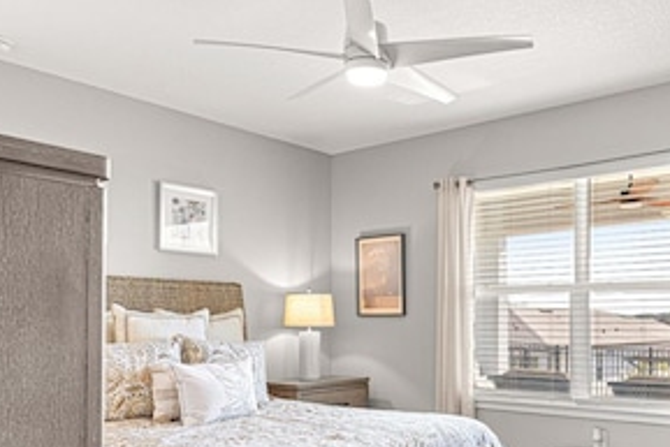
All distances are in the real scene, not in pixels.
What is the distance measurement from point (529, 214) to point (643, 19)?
5.91 feet

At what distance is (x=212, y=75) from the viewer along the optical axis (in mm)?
4496

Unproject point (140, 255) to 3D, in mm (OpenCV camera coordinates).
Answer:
(-1235, 232, 4828)

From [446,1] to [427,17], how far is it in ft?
0.63

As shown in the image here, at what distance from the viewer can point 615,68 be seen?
13.6ft

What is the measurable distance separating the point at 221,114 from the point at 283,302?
4.91 feet

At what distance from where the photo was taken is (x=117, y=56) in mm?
4267

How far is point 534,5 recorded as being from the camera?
3.40 metres

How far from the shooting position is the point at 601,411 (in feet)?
14.6

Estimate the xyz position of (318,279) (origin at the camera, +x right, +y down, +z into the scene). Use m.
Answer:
(-0.12, 0.48, 6.12)

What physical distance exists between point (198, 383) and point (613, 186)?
2.89 m

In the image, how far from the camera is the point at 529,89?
4544 mm

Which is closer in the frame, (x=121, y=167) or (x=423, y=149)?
(x=121, y=167)

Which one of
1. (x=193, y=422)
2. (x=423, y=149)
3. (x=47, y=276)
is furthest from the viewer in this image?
(x=423, y=149)

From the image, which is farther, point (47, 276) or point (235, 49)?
point (235, 49)

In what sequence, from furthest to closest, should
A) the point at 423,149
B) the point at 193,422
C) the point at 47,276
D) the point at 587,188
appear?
the point at 423,149, the point at 587,188, the point at 193,422, the point at 47,276

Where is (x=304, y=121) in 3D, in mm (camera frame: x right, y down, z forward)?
(-193, -709, 5391)

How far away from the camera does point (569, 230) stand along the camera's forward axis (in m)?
4.83

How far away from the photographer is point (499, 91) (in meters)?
4.59

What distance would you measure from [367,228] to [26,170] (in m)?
5.07

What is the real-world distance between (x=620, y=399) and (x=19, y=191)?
14.0 ft

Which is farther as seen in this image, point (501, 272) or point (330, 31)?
point (501, 272)

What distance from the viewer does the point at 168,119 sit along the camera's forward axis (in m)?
5.17
